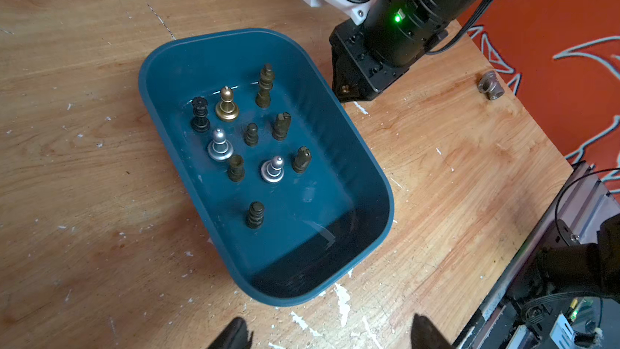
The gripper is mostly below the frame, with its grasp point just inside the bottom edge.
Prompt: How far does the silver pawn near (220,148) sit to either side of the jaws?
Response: Left 11.0 cm.

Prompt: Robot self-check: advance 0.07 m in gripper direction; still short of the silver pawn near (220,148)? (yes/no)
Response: Yes.

